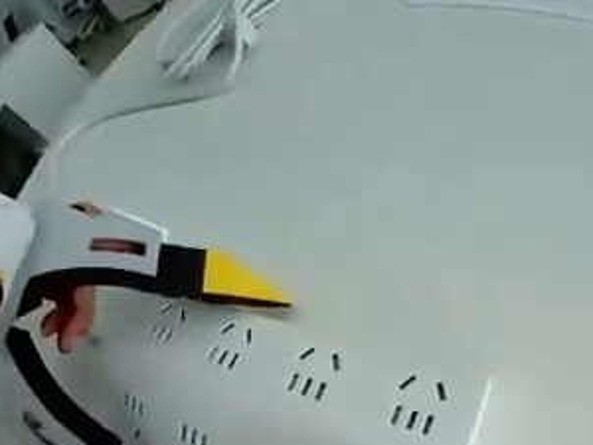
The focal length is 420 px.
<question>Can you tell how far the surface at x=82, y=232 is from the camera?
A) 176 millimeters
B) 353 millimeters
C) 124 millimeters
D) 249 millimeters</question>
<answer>A</answer>
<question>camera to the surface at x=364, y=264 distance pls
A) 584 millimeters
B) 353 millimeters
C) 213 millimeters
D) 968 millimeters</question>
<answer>C</answer>
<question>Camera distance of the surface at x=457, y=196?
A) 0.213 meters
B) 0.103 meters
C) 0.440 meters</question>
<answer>A</answer>
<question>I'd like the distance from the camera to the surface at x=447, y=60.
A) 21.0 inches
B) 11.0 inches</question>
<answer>B</answer>
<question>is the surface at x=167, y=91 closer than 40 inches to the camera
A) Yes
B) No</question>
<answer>A</answer>
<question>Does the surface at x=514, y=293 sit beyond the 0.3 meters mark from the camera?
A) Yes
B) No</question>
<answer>B</answer>
